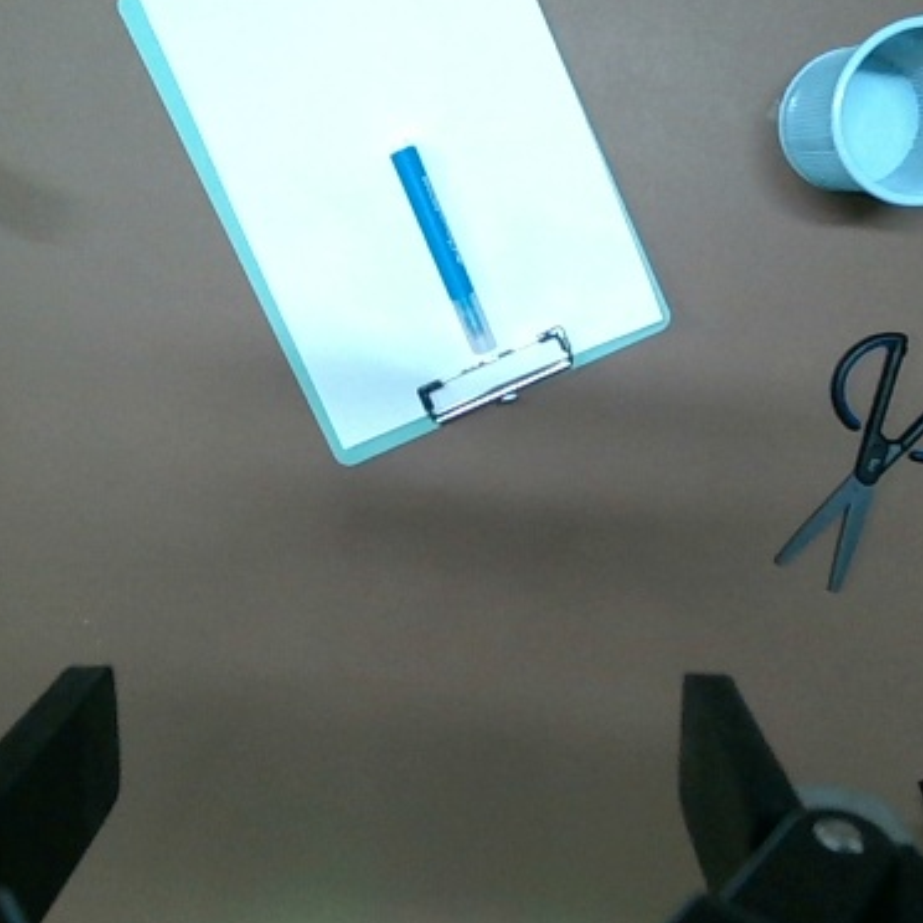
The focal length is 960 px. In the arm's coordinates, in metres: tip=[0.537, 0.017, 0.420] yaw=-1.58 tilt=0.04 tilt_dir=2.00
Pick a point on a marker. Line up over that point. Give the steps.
Marker: at (442, 249)
Where the gripper would land: (470, 357)
Gap right in the image: about -0.015 m
Gap up in the image: about 0.065 m
Image right, in the arm's axes = (cos(yaw), sin(yaw)) = (cos(-1.58), sin(-1.58)) = (-0.009, -1.000)
Image up, in the arm's axes = (-sin(yaw), cos(yaw)) = (1.000, -0.009)
Move = gap right * image right + gap up * image up = -0.015 * (-0.009, -1.000) + 0.065 * (1.000, -0.009) = (0.065, 0.014) m
Goal = tip + move = (0.537, 0.017) + (0.065, 0.014) = (0.602, 0.031) m
Length of the move = sqrt(0.065^2 + 0.014^2) = 0.066 m
Lined up before moving (within 0.02 m)? 0.066 >= 0.02, so no
